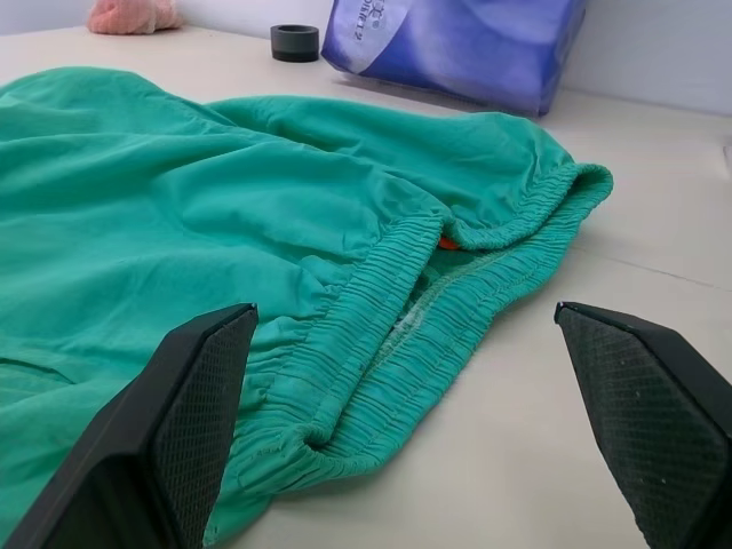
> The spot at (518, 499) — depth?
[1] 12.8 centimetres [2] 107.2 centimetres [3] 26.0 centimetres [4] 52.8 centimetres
1
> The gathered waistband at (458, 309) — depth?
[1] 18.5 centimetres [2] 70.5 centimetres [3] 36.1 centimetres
1
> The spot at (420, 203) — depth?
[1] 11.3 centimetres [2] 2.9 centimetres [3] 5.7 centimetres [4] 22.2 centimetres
4
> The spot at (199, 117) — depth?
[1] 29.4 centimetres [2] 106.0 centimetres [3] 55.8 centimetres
1
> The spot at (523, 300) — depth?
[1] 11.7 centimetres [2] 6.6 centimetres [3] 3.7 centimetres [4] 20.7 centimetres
4
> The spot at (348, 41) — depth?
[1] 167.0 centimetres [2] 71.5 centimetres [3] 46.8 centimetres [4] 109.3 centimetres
3
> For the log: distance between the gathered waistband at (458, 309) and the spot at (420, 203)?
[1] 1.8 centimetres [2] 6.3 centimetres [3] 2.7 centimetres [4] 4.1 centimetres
2
